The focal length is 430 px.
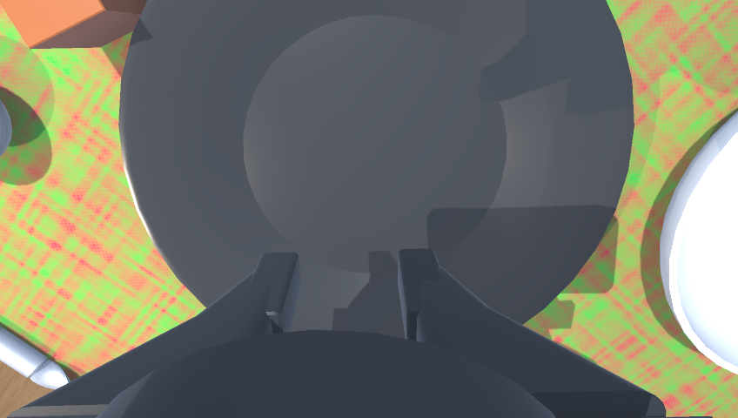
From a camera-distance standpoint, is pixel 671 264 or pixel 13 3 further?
pixel 671 264

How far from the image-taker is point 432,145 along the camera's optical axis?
18.1 cm

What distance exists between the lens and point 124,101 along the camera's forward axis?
159 mm

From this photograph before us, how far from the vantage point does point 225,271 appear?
191 millimetres

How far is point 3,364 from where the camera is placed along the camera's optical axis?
4.388 ft

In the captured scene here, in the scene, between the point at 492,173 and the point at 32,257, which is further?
the point at 32,257

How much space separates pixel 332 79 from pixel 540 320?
0.154 meters

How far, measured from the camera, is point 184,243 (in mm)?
184

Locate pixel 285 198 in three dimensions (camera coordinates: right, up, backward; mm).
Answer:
(-37, 5, -190)

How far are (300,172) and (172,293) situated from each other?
3.65 inches

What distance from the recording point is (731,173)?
184 millimetres

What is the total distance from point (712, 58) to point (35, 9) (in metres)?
0.242

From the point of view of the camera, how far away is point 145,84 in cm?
15.9

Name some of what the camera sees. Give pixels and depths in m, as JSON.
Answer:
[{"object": "plate", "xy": [377, 145], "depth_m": 0.181}]

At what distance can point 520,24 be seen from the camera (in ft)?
0.514

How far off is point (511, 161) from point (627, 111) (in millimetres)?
45

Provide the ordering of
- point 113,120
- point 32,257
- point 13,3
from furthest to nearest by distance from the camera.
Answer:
point 32,257
point 113,120
point 13,3

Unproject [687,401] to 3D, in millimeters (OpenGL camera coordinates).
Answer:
(174, -105, -235)
